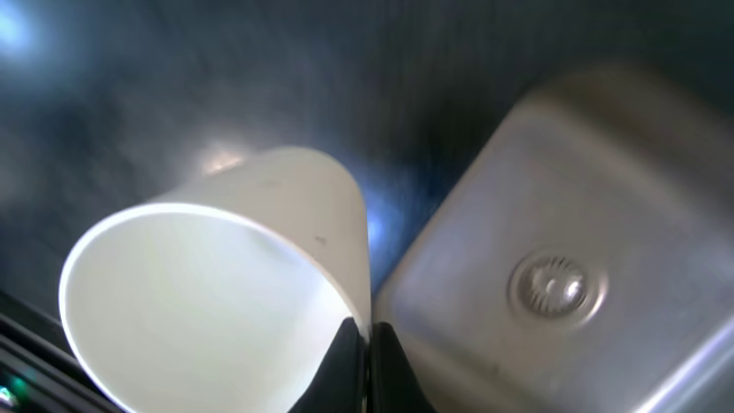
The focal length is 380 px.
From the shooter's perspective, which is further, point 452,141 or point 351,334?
point 452,141

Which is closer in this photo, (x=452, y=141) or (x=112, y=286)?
(x=112, y=286)

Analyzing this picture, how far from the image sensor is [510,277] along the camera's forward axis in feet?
0.82

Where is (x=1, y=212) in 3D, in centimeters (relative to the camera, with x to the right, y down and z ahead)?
(-28.8, 0.1, 29.3)

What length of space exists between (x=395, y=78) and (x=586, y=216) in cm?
14.6

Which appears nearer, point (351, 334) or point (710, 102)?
point (351, 334)

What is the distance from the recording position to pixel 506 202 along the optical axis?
23.5 centimetres

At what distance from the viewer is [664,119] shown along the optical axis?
0.689 feet

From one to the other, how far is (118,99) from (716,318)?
0.42 metres

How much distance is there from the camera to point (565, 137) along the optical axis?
8.63 inches

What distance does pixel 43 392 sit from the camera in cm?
34.8

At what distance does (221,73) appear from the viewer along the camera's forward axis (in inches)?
9.19

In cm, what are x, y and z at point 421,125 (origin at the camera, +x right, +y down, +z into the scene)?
(3.2, -5.2, 22.7)

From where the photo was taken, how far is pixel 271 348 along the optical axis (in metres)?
0.12

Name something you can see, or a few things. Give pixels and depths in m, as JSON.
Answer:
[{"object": "white plastic cup", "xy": [219, 275], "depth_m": 0.128}, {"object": "steel sink", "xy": [596, 196], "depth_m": 0.229}]

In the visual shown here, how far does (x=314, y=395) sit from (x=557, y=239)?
0.723 feet

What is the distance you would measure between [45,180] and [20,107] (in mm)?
53

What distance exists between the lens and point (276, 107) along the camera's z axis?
235mm
